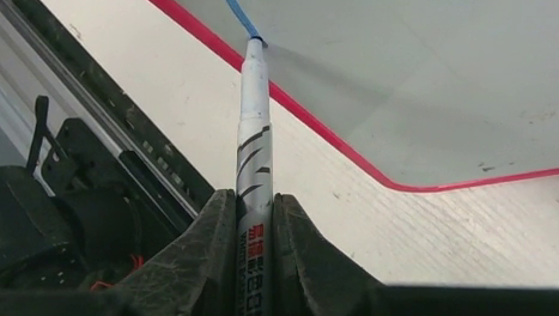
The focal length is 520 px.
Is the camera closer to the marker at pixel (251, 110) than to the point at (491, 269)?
yep
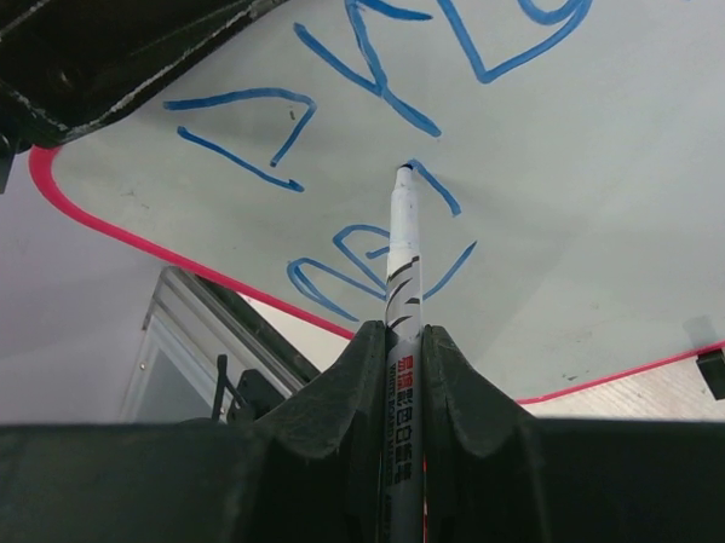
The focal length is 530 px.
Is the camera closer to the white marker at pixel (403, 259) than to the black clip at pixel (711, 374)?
yep
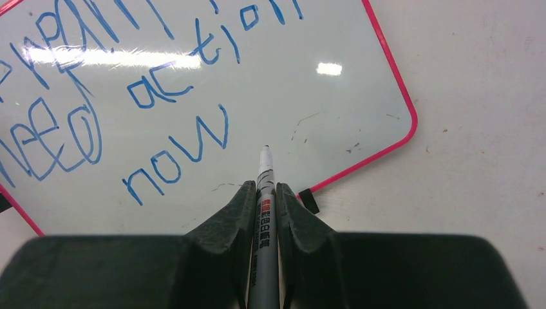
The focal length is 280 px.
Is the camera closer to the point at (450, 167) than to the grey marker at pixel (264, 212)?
nope
